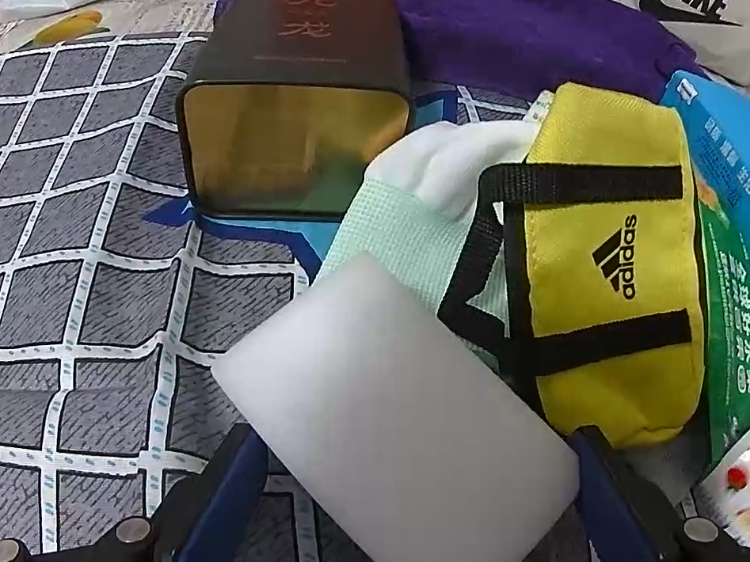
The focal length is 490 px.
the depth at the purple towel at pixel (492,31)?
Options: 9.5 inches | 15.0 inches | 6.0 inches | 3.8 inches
9.5 inches
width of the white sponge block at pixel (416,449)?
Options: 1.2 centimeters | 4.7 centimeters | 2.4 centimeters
4.7 centimeters
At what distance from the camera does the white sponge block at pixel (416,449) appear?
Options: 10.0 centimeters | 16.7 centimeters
10.0 centimeters
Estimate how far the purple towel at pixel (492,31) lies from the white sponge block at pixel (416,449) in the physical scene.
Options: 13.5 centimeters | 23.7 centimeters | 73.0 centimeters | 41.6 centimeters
23.7 centimeters
